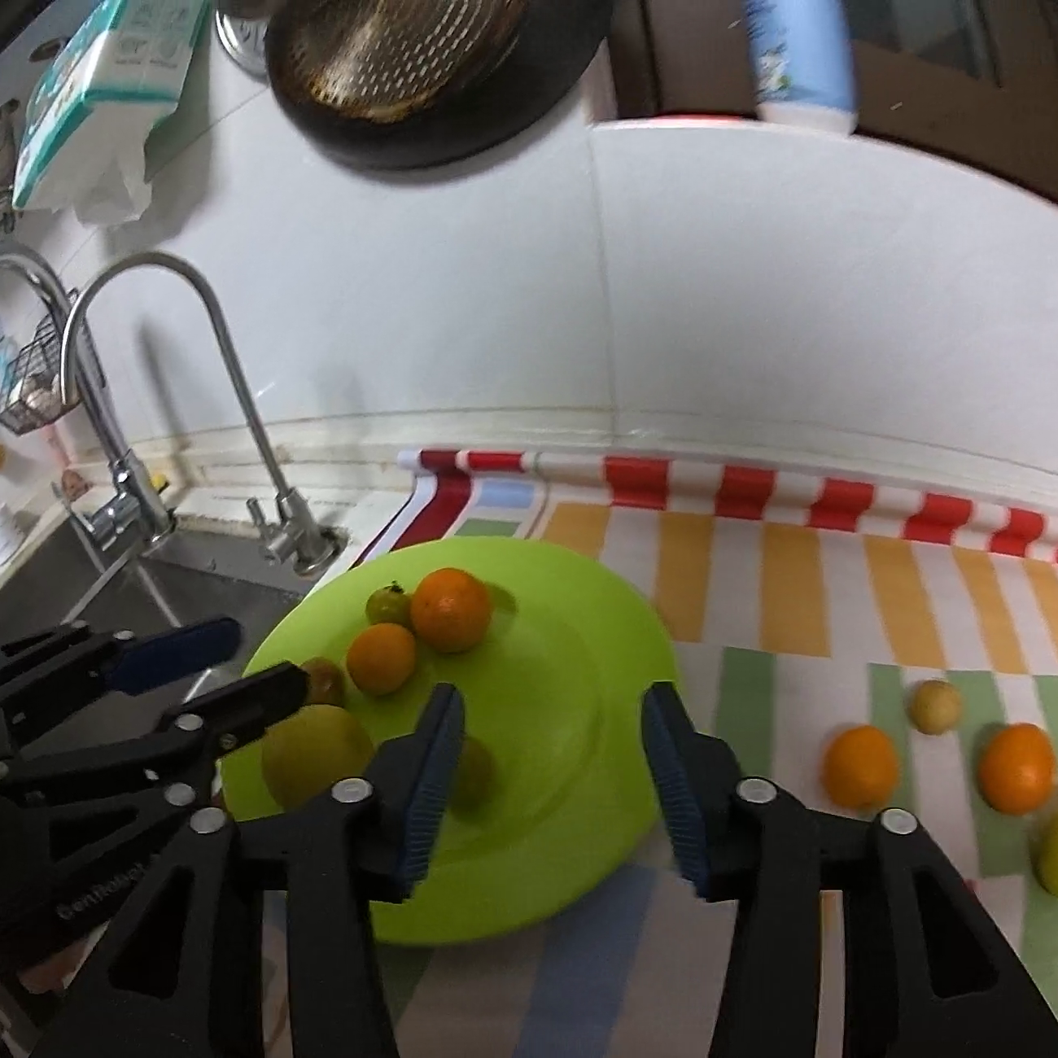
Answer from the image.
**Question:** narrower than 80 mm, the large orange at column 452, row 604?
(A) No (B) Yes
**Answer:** B

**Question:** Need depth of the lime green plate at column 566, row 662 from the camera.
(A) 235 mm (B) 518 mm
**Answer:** A

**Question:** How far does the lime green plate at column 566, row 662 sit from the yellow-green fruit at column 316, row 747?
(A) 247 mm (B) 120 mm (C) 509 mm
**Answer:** B

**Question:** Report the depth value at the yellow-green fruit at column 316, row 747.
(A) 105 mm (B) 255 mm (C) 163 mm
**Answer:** C

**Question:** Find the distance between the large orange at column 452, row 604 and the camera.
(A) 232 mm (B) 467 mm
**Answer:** A

